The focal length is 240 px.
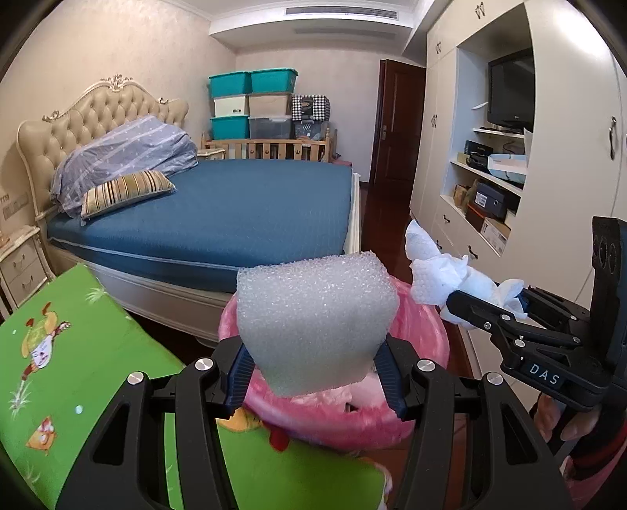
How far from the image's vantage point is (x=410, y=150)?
311.7cm

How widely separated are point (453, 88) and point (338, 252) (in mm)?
1677

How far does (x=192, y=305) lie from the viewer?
0.757 metres

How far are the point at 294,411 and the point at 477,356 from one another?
3.600ft

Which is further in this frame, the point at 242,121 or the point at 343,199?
the point at 242,121

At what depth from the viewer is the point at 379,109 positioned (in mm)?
2988

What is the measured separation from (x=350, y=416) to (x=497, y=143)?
1.921 metres

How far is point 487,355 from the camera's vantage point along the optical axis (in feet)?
2.593

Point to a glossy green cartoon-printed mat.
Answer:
[78, 377]

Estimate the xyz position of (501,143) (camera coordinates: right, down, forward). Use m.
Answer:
(1.293, -0.801, 1.167)

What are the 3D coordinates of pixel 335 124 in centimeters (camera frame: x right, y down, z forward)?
(29.7, -208.7, 334.7)

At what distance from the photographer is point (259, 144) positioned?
9.299 feet

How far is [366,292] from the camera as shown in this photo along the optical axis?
0.081 m

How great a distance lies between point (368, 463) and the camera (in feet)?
0.459

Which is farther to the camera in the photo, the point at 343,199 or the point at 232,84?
the point at 232,84

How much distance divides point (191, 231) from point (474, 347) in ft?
4.243

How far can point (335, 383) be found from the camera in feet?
0.381

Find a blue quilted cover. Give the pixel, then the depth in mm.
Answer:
(235, 212), 875 mm

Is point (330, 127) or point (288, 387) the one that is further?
point (330, 127)
